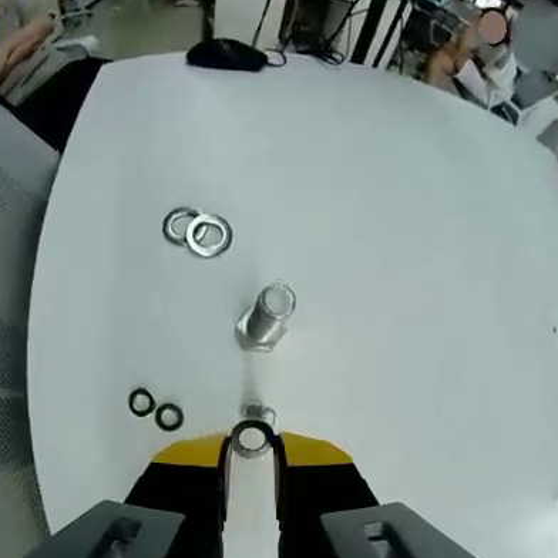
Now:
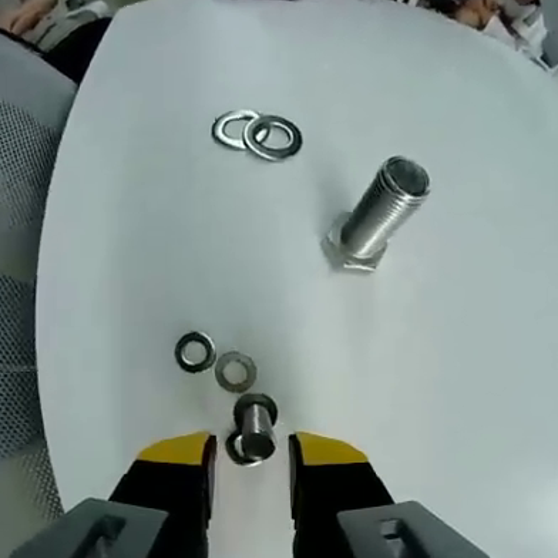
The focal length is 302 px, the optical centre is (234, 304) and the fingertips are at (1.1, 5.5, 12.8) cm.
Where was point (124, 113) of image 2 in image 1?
[96, 196]
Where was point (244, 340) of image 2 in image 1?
[176, 396]
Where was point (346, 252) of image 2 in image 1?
[251, 338]
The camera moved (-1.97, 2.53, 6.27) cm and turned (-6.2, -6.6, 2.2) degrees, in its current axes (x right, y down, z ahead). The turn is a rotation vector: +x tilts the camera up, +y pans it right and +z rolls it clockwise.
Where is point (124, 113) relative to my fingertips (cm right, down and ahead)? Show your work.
In image 1: (96, 196)
Lens distortion: too large to triangulate
Depth ≈ 18.7 cm
Right of the camera ≈ -8.5 cm
Down from the camera ≈ -14.7 cm
From the fingertips = (right, down, depth) - fingertips = (-8.5, -14.7, 18.7) - (1.1, 5.5, 12.8) = (-9.6, -20.2, 5.9) cm
Between the fingers? no
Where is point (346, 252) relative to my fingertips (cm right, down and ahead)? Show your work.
In image 1: (251, 338)
Lens distortion: too large to triangulate
Depth ≈ 14.3 cm
Right of the camera ≈ 5.6 cm
Down from the camera ≈ -2.6 cm
From the fingertips = (right, down, depth) - fingertips = (5.6, -2.6, 14.3) - (1.1, 5.5, 12.8) = (4.5, -8.1, 1.5) cm
Between the fingers? no
